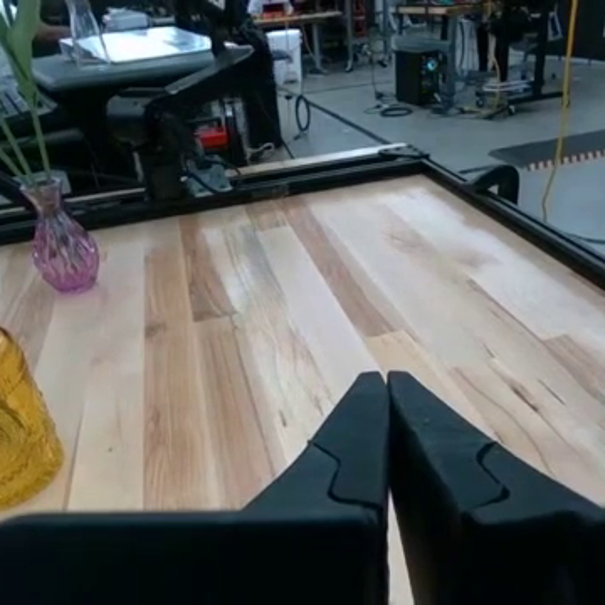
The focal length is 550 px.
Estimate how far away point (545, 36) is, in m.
4.783
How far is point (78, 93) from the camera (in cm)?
92.5
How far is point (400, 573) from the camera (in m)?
0.270
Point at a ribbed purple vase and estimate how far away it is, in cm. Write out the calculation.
Position in the image: (66, 249)
Endpoints: (46, 180), (74, 290)
Size in the image = sqrt((74 - 46)**2 + (290 - 180)**2) = 114 px
True size ~ 11.2 cm
Depth = focal length * true size / size in the image = 550 * 11.2 / 114 = 54.0 cm
